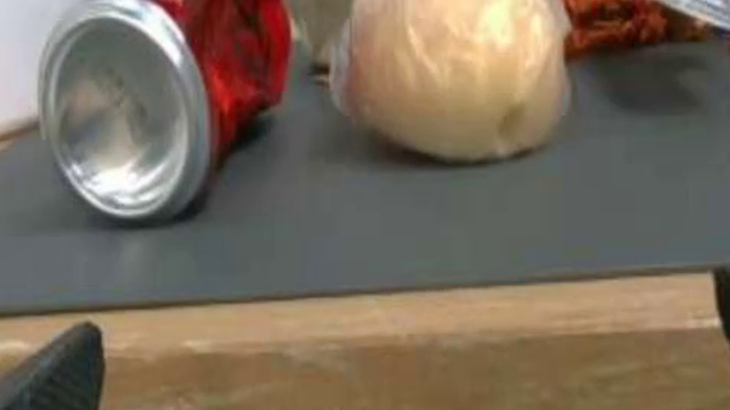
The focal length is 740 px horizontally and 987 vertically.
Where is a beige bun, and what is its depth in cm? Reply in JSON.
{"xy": [451, 72], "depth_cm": 24.5}
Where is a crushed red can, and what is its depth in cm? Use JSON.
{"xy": [154, 79], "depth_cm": 21.7}
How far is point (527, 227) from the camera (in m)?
0.207
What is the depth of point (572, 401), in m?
0.163
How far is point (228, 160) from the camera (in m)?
0.288
